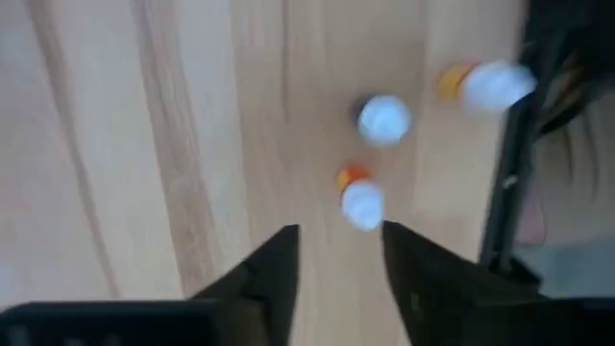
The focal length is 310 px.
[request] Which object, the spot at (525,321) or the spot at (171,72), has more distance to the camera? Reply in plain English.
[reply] The spot at (171,72), I'd say.
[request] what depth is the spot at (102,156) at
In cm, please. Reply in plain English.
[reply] Its depth is about 16.7 cm.
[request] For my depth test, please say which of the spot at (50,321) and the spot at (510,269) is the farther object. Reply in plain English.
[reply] The spot at (510,269), I'd say.
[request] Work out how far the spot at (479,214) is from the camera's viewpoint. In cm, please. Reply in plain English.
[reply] Approximately 17.5 cm.
